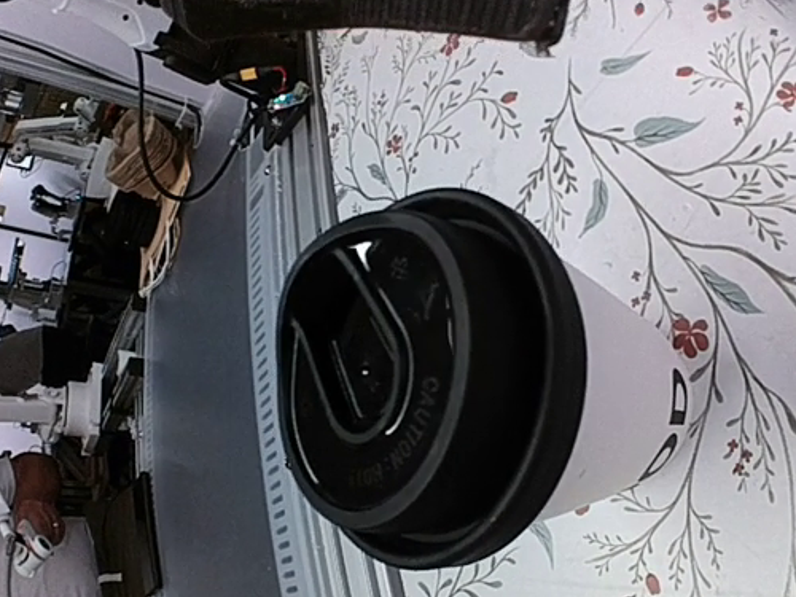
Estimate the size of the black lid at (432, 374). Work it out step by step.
Physical size: about 7.9 cm
Edge pixels: (425, 194), (440, 566)
Apparent size = sqrt((440 - 425)^2 + (566 - 194)^2) = 372 px
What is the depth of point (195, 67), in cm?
40.3
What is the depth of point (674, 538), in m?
0.178
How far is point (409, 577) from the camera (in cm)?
26.9
